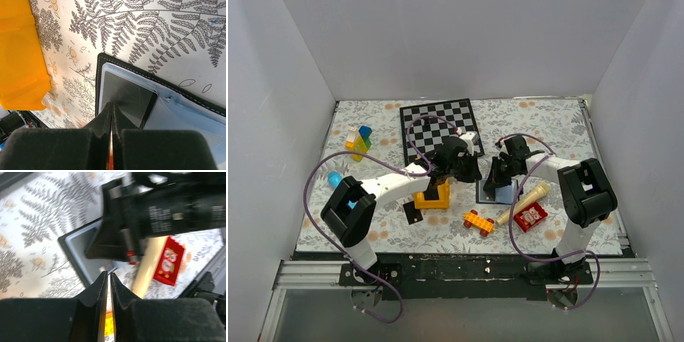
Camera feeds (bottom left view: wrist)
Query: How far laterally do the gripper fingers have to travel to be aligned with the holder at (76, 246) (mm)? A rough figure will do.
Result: left by 55 mm
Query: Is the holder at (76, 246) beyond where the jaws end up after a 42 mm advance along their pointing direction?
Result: yes
